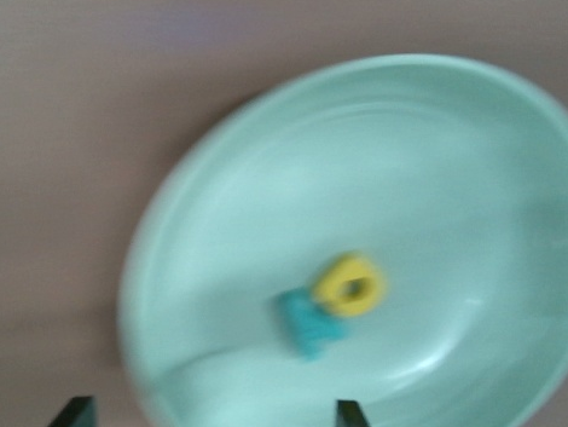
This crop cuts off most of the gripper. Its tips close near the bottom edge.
I'm aiming for the green plate at (440,194): left or right from here?
right

From where this photo was taken, how far away is the green plate at (440,194) in cm? Round it.
20 centimeters

Along the gripper frame's vertical axis, how far is the green plate at (440,194) from where the gripper points in cm? Round it.
up: 8 centimeters

